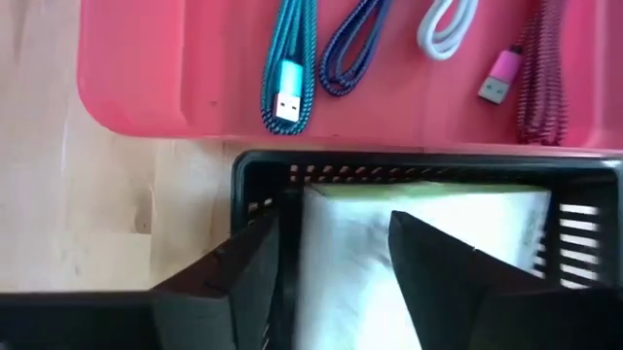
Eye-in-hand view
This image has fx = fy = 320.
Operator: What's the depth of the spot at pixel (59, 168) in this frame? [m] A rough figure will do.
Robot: The camera is separated from the spot at pixel (59, 168) by 0.16m.
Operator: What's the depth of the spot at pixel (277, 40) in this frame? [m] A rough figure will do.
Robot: The camera is separated from the spot at pixel (277, 40) by 0.16m.
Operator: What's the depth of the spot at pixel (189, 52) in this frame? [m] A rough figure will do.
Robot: The camera is separated from the spot at pixel (189, 52) by 0.17m.
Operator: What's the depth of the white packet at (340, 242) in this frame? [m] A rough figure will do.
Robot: The camera is separated from the white packet at (340, 242) by 0.11m.
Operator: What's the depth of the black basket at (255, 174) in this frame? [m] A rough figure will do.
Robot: The camera is separated from the black basket at (255, 174) by 0.12m.
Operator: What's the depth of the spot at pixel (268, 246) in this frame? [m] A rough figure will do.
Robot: The camera is separated from the spot at pixel (268, 246) by 0.08m.
